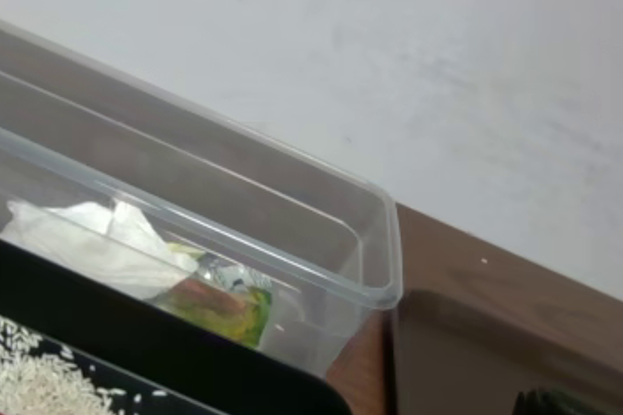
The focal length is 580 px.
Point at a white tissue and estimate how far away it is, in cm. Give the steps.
Location: (103, 241)
Opposite edges: (19, 201), (187, 275)
Size in the image = √((187 − 19)² + (275 − 201)²) = 184 px
Physical size ≈ 9.7 cm
Depth = focal length × physical size / size in the image = 580 × 9.7 / 184 = 30.6 cm
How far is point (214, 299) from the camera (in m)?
0.314
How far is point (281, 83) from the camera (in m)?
0.587
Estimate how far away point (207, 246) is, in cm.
28.7
